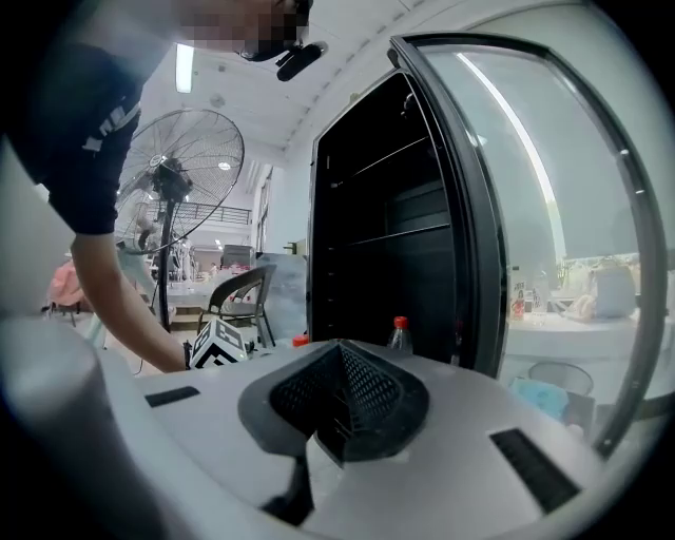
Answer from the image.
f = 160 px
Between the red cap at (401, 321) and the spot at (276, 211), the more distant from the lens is the spot at (276, 211).
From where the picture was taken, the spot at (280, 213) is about 2.76 meters away.
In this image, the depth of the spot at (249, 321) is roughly 1.76 meters.
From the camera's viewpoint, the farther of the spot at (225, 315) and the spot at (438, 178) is the spot at (225, 315).
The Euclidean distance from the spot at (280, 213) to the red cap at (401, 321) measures 2.93 meters.
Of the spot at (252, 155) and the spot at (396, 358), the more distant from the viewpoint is the spot at (252, 155).
